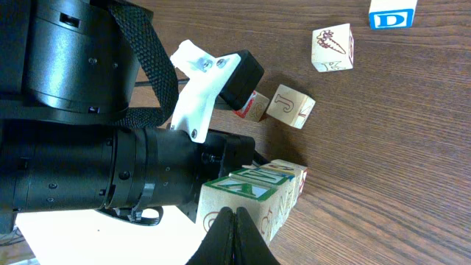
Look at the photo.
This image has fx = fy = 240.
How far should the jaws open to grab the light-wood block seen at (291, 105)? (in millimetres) About 37 millimetres.
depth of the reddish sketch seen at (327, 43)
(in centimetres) About 20 centimetres.
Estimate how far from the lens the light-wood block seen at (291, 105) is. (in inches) About 8 inches.
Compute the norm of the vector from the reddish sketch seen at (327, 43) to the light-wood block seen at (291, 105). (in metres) About 0.06 metres.
